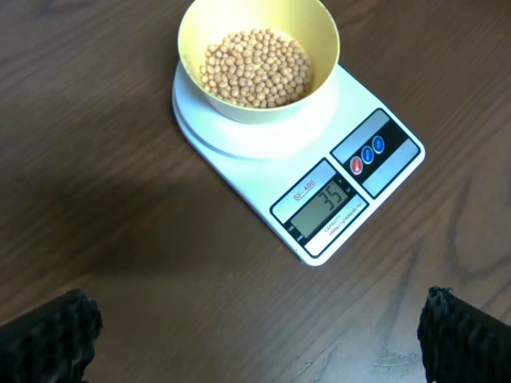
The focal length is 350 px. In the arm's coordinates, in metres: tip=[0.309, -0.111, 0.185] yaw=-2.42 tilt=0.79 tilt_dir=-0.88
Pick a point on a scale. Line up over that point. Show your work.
Scale: at (315, 166)
Spot straight below the gripper: (253, 312)
Offset right in the image ≈ 0.051 m
Offset up in the image ≈ 0.117 m
Image right, in the arm's axes = (cos(yaw), sin(yaw)) = (cos(-2.42), sin(-2.42)) = (-0.751, -0.661)
Image up, in the arm's axes = (-sin(yaw), cos(yaw)) = (0.661, -0.751)
Move = offset right · image right + offset up · image up = 0.051 · (-0.751, -0.661) + 0.117 · (0.661, -0.751) = (0.039, -0.122) m
New position = tip + move = (0.309, -0.111) + (0.039, -0.122) = (0.348, -0.233) m
Distance to move = √(0.039² + (-0.122)²) = 0.128 m
Lined up already (within 0.02 m)? 0.128 ≥ 0.02, so no
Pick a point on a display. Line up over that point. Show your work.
Display: at (331, 197)
Spot straight below the gripper: (253, 312)
Offset right in the image ≈ 0.064 m
Offset up in the image ≈ 0.091 m
Image right, in the arm's axes = (cos(yaw), sin(yaw)) = (cos(-2.42), sin(-2.42)) = (-0.751, -0.661)
Image up, in the arm's axes = (-sin(yaw), cos(yaw)) = (0.661, -0.751)
Move = offset right · image right + offset up · image up = 0.064 · (-0.751, -0.661) + 0.091 · (0.661, -0.751) = (0.012, -0.111) m
New position = tip + move = (0.309, -0.111) + (0.012, -0.111) = (0.321, -0.222) m
Distance to move = √(0.012² + (-0.111)²) = 0.112 m
Lined up already (within 0.02 m)? 0.112 ≥ 0.02, so no
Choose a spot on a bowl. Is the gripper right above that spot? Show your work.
Bowl: at (215, 17)
Spot straight below the gripper: (253, 312)
Offset right in the image ≈ -0.034 m
Offset up in the image ≈ 0.222 m
Image right, in the arm's axes = (cos(yaw), sin(yaw)) = (cos(-2.42), sin(-2.42)) = (-0.751, -0.661)
Image up, in the arm's axes = (-sin(yaw), cos(yaw)) = (0.661, -0.751)
Move = offset right · image right + offset up · image up = -0.034 · (-0.751, -0.661) + 0.222 · (0.661, -0.751) = (0.172, -0.144) m
New position = tip + move = (0.309, -0.111) + (0.172, -0.144) = (0.481, -0.255) m
Distance to move = √(0.172² + (-0.144)²) = 0.224 m
Lined up (within 0.02 m)? 0.224 ≥ 0.02, so no
